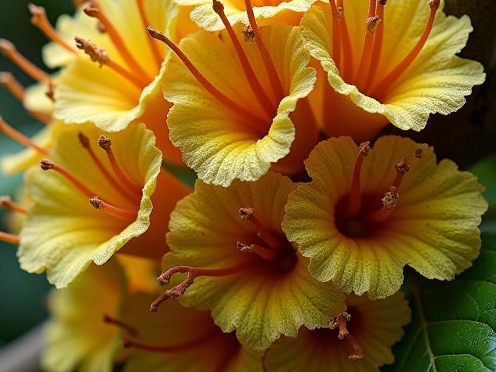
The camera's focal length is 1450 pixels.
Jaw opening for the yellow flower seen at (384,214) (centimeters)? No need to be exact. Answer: 3 centimeters
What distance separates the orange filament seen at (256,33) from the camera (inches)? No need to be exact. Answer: 8 inches
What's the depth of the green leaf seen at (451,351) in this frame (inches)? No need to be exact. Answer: 8 inches
